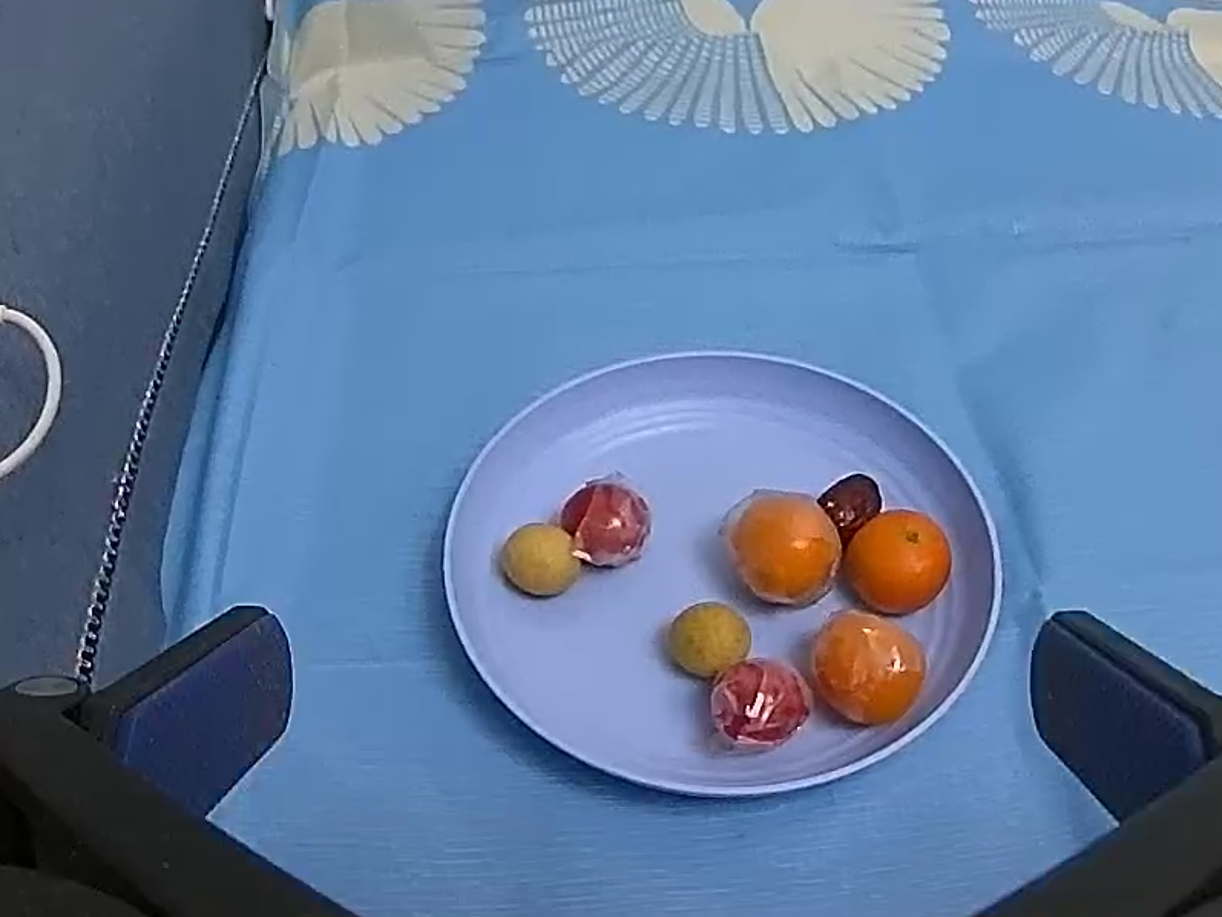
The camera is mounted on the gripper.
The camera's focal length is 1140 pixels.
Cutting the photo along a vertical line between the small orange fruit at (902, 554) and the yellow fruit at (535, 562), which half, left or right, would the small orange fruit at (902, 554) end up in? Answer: Right
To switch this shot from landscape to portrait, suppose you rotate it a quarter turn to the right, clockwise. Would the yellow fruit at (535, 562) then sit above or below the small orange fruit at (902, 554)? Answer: Above
